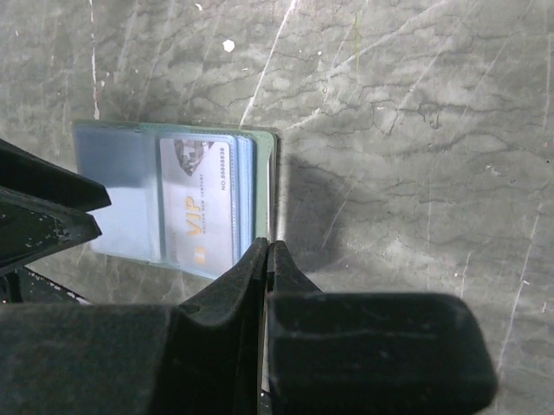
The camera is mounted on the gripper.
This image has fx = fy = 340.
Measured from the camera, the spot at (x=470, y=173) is 15.3 cm away.
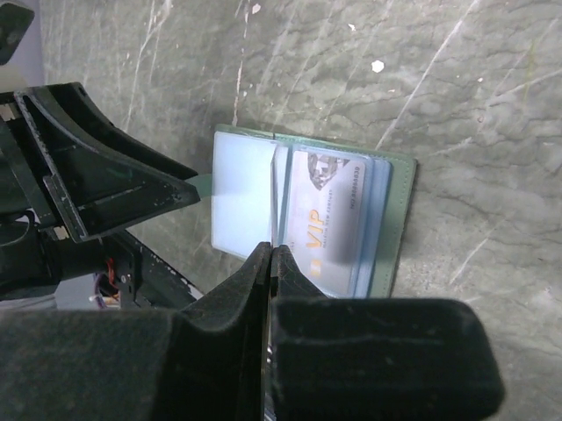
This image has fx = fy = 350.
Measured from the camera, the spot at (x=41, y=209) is 21.8 cm away.
